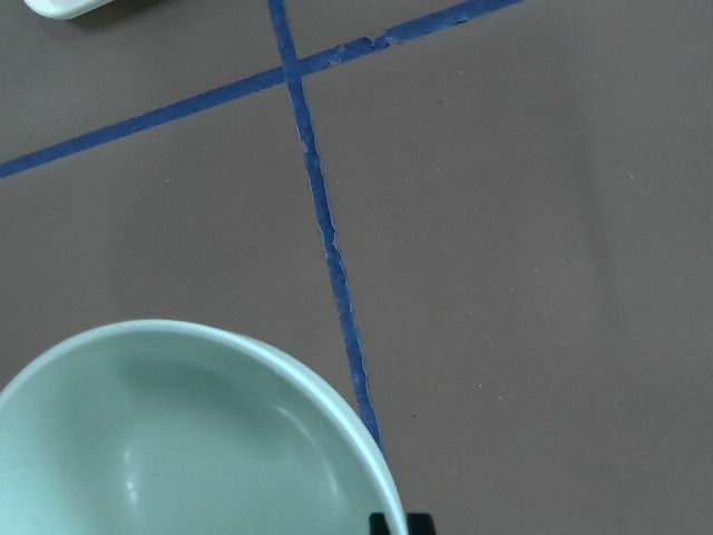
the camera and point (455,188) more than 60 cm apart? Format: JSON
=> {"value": false}
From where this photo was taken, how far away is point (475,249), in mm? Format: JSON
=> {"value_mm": 285}
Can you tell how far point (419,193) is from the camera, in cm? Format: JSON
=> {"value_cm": 29.0}
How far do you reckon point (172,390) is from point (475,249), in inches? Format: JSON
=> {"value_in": 6.8}
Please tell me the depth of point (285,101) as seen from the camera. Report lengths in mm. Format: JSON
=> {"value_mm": 307}
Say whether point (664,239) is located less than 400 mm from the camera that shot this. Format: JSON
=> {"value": true}
